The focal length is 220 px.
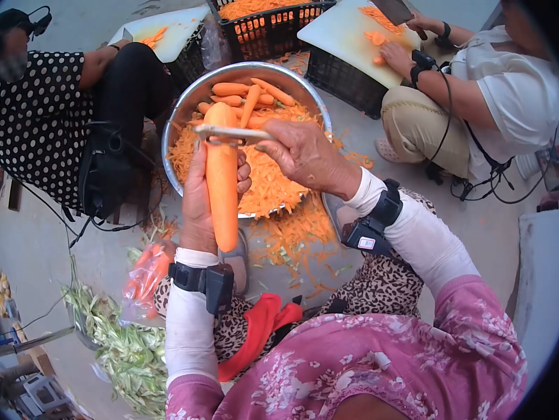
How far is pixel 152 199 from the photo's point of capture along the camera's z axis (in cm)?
73.8

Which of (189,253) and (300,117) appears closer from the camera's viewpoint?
(189,253)

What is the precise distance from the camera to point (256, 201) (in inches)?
23.48

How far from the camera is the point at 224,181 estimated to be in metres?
0.249

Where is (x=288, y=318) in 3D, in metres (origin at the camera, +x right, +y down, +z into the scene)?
(0.024, 0.245, 0.442)

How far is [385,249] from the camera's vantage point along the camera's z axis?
269mm

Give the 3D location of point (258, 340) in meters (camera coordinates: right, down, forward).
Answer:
(-0.033, 0.247, 0.350)

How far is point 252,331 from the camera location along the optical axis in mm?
349

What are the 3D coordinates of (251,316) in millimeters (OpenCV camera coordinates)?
(-49, 200, 365)

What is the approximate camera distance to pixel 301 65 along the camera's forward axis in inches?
31.25

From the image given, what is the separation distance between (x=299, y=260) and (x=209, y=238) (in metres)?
0.499

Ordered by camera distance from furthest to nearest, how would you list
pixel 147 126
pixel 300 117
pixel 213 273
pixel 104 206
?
1. pixel 147 126
2. pixel 300 117
3. pixel 104 206
4. pixel 213 273

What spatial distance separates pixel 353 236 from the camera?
259mm

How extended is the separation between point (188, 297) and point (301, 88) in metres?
0.691

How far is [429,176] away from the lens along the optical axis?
775mm

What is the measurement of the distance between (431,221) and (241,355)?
376 mm

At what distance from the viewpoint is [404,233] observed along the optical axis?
25.1 centimetres

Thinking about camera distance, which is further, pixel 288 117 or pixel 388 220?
pixel 288 117

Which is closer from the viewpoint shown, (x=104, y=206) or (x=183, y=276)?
(x=183, y=276)

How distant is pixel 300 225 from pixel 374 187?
1.640 ft

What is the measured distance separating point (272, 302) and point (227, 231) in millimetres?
272

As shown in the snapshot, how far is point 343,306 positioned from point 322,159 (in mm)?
347

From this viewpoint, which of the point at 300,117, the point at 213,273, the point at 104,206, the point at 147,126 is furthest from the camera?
the point at 147,126
